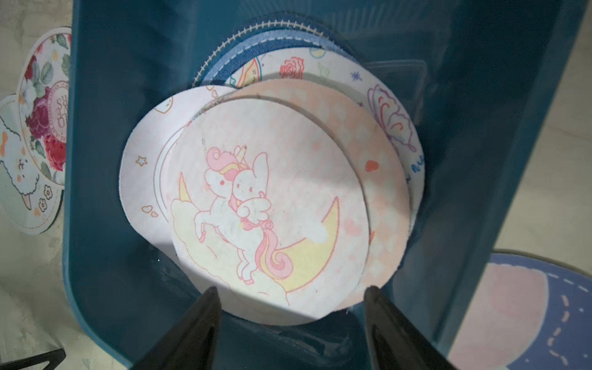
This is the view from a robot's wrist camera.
Q: Is 0.036 metres of forward travel enough to carry the fingertips beyond the point where they line up with the flower-and-rabbit coaster seen at 344,120? (yes/no)
A: No
Q: In which horizontal direction in the image must the flower-and-rabbit coaster seen at 344,120 be moved to line up with the gripper?
A: Left
Q: The pale pink unicorn-and-moon coaster seen at 268,224 stays where it is. Does the flower-and-rabbit coaster seen at 344,120 need to move up or down in the image to get there?
A: Down
Q: Judging by the photo, are the gripper fingertips left of the pale pink unicorn-and-moon coaster seen at 268,224 or right of it?
A: Right
